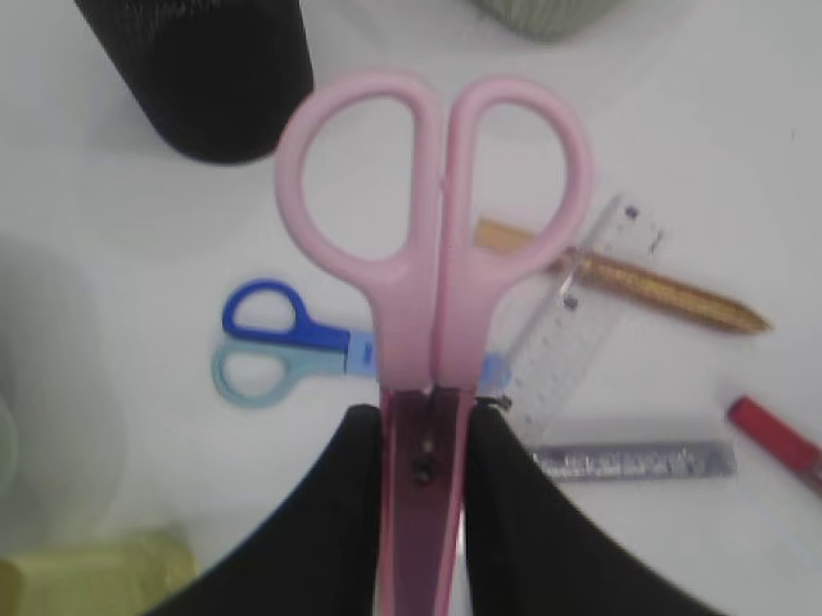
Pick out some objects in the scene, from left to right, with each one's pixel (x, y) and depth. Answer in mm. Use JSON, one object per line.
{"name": "black cup", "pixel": [220, 81], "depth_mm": 233}
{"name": "blue scissors", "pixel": [311, 347], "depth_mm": 257}
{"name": "clear plastic ruler", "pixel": [560, 336], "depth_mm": 266}
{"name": "brown pen", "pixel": [703, 307], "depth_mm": 258}
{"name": "red marker", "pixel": [799, 454], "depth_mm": 245}

